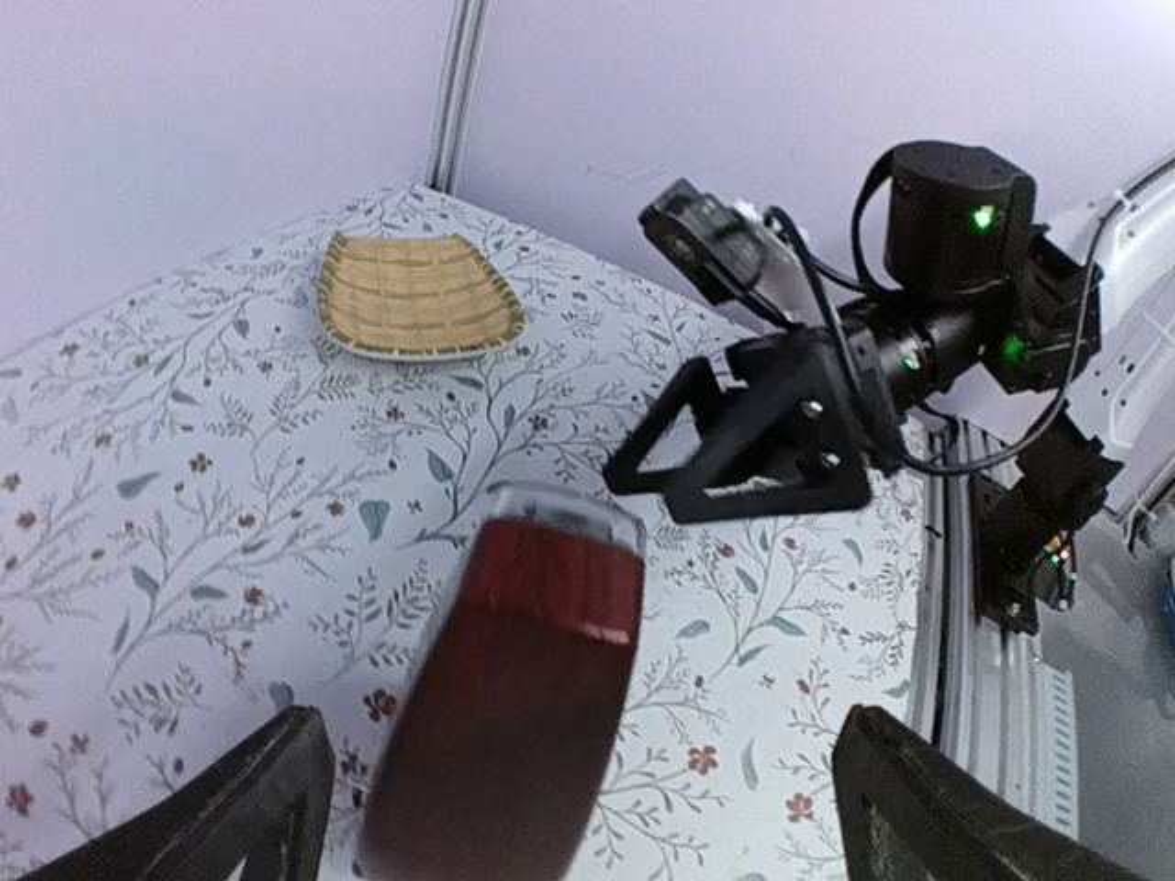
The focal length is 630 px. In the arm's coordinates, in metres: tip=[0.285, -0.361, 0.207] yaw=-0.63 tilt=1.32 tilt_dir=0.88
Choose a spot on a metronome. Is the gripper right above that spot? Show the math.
Metronome: at (514, 705)
Spot straight below the gripper: (508, 845)
Error right in the picture: about -0.008 m
Error up in the picture: about 0.021 m
Picture right, in the arm's axes = (cos(yaw), sin(yaw)) = (cos(-0.63), sin(-0.63)) = (0.808, -0.589)
Picture up, in the arm's axes = (-sin(yaw), cos(yaw)) = (0.589, 0.808)
Move = error right * picture right + error up * picture up = -0.008 * (0.808, -0.589) + 0.021 * (0.589, 0.808) = (0.006, 0.022) m
Target = tip + move = (0.285, -0.361) + (0.006, 0.022) = (0.291, -0.339) m
Distance to move = sqrt(0.006^2 + 0.022^2) = 0.023 m
Lined up (within 0.02 m)? 0.023 >= 0.02, so no
